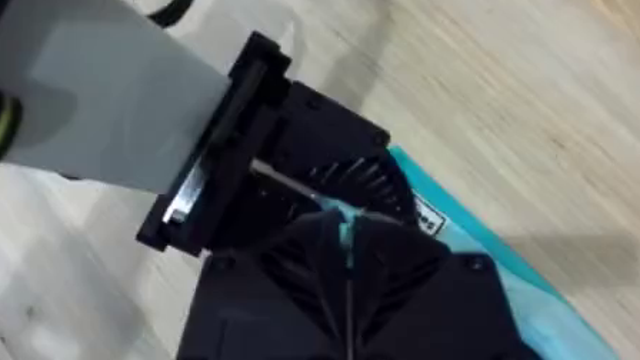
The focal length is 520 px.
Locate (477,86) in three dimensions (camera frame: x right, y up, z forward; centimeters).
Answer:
(10.5, 6.2, 34.4)

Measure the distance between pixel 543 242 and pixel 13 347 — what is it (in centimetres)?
36.7

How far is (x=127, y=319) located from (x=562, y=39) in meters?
0.35

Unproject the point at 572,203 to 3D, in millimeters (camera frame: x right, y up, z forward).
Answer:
(158, -15, 321)

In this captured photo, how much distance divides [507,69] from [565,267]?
0.438 ft

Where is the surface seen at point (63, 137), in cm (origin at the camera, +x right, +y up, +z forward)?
(-7.3, 1.2, 15.3)

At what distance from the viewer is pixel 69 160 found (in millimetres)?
160

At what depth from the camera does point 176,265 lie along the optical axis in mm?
362

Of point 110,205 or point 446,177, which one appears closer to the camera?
point 446,177

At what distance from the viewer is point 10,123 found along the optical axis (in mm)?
122

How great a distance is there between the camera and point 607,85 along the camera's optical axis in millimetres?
328

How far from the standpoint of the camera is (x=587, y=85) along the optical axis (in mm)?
331

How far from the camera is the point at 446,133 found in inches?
13.49

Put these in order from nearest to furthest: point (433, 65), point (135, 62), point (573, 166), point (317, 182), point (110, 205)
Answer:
point (135, 62), point (317, 182), point (573, 166), point (433, 65), point (110, 205)

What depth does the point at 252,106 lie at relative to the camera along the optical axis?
0.22m

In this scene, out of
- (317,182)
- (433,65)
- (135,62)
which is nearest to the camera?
(135,62)

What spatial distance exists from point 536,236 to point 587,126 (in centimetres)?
7.8

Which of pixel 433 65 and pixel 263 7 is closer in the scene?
pixel 433 65

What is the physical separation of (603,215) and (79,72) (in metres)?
0.30

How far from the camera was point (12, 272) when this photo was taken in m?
0.39

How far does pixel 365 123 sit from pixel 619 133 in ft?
0.61

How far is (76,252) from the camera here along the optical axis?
37.8 cm

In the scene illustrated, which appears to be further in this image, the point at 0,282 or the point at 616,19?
the point at 0,282
